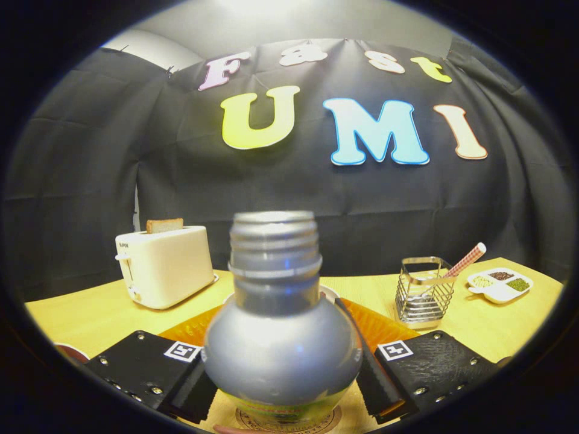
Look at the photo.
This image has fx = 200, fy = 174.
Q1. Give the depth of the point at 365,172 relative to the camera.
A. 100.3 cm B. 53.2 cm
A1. B

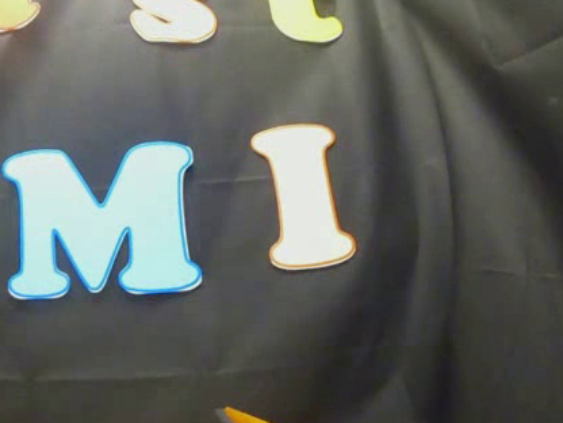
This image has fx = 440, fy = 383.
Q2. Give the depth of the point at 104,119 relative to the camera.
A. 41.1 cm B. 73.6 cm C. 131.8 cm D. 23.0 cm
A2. B

